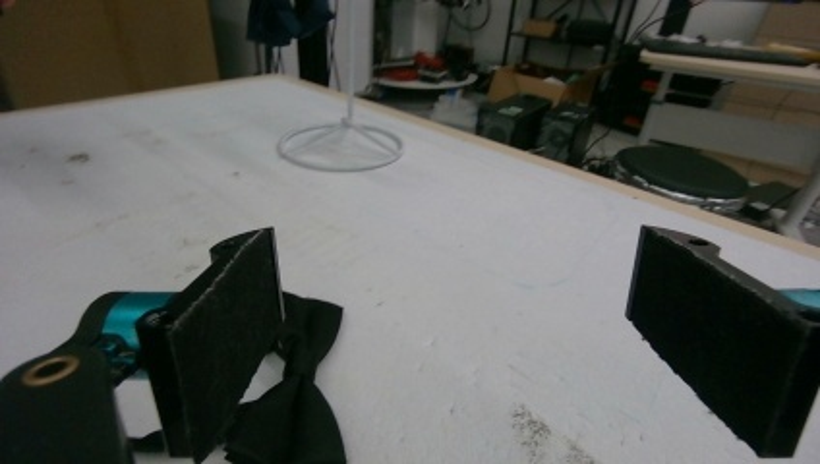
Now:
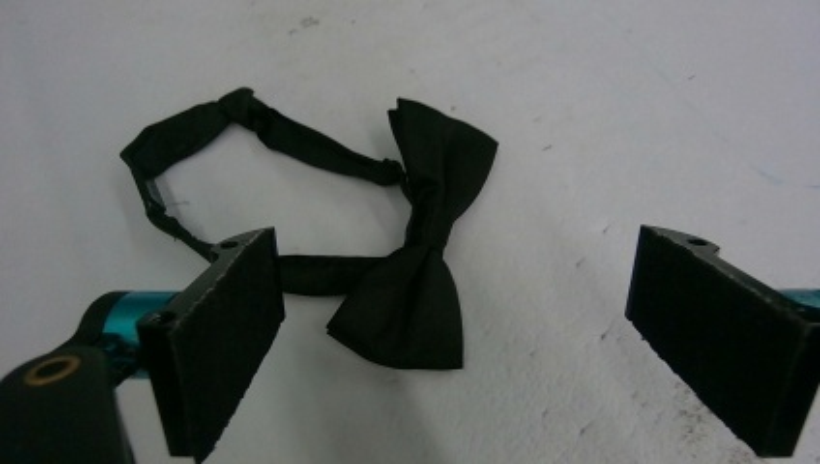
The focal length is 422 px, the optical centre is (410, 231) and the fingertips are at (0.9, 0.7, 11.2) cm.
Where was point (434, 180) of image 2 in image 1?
[298, 335]
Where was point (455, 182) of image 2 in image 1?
[315, 334]
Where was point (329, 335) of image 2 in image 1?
[229, 461]
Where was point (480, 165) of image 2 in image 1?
[332, 321]
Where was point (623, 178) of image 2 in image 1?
[436, 309]
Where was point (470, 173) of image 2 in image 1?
[325, 327]
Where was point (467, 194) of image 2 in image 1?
[325, 341]
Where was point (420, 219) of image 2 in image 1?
[291, 360]
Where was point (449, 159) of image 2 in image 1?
[308, 321]
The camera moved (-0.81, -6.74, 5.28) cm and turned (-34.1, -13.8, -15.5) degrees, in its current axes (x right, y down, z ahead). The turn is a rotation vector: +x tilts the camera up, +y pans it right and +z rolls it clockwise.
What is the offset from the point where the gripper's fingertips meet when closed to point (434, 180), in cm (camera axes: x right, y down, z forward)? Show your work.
Match in image 1: (298, 335)
Lens distortion: small
With the camera's turn undone = (298, 335) rotated by (34.1, 13.8, 15.5) degrees = (413, 57)
Disparity in y = 57 - 180 = -123 px
Pixels from centre = 57 - 231 = -174 px
Depth = (focal length * move down - pixels from centre * move ahead) / disparity = (422 * (-6.74) - (-174) * 5.28) / (-123) = (-2844.28 - (-918.72)) / (-123) = -1925.56 / (-123) = 15.7 cm
Right of the camera = (x - centre x) * depth / focal length = (434 - 410) * 15.7 / 422 = 0.9 cm
Down from the camera = (y - centre y) * depth / focal length = (180 - 231) * 15.7 / 422 = -1.9 cm
Offset = (right, down, depth) - fingertips = (0.9, -1.9, 15.7) - (0.9, 0.7, 11.2) = (0.0, -2.6, 4.5) cm
If I closed now, would that point be between the fingertips? no
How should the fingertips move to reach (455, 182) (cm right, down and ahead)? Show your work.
Match in image 1: (315, 334)
Lens distortion: small
With the camera's turn undone = (315, 334) rotated by (34.1, 13.8, 15.5) degrees = (429, 60)
Disparity in y = 60 - 182 = -122 px
Pixels from centre = 60 - 231 = -171 px
Depth = (focal length * move down - pixels from centre * move ahead) / disparity = (422 * (-6.74) - (-171) * 5.28) / (-122) = (-2844.28 - (-902.88)) / (-122) = -1941.4 / (-122) = 15.9 cm
Right of the camera = (x - centre x) * depth / focal length = (455 - 410) * 15.9 / 422 = 1.7 cm
Down from the camera = (y - centre y) * depth / focal length = (182 - 231) * 15.9 / 422 = -1.8 cm
Offset = (right, down, depth) - fingertips = (1.7, -1.8, 15.9) - (0.9, 0.7, 11.2) = (0.8, -2.5, 4.7) cm
If I closed now, would that point be between the fingertips? no
